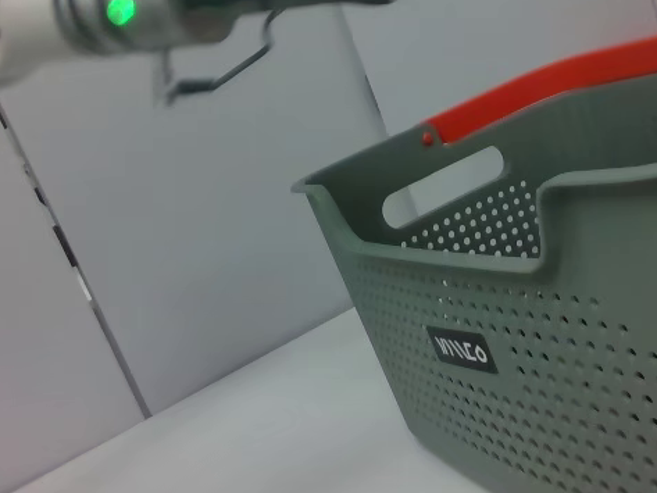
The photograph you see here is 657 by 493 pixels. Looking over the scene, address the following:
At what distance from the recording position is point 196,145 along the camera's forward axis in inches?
33.95

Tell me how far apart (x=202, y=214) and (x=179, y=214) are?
0.023 m

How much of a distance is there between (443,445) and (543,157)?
0.804 ft

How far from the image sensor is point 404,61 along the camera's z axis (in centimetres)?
85.3

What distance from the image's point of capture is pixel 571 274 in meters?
0.329

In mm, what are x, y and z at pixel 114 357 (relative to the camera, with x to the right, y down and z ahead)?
(-212, 110, 844)

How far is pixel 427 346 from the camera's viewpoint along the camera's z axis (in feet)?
1.562

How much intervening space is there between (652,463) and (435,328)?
0.452 feet

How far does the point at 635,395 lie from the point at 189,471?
44.6 centimetres

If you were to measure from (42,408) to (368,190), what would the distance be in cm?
42.6

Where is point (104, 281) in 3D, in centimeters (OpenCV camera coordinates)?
(-22.1, 3.4, 83.7)

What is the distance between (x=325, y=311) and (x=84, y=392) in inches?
10.30

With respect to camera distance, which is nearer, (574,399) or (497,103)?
(574,399)

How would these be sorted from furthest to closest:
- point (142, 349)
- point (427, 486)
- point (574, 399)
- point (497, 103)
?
point (142, 349) > point (497, 103) > point (427, 486) > point (574, 399)

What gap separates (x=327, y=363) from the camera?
80.0 cm

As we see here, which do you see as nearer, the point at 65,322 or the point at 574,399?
the point at 574,399

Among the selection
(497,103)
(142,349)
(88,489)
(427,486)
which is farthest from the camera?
(142,349)

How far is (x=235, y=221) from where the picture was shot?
882 millimetres

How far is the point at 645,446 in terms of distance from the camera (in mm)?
344

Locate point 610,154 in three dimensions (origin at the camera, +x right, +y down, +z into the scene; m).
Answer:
(0.211, -0.069, 0.629)

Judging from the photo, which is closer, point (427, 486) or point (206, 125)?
point (427, 486)

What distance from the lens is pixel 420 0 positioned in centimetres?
78.8

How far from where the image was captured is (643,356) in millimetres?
321
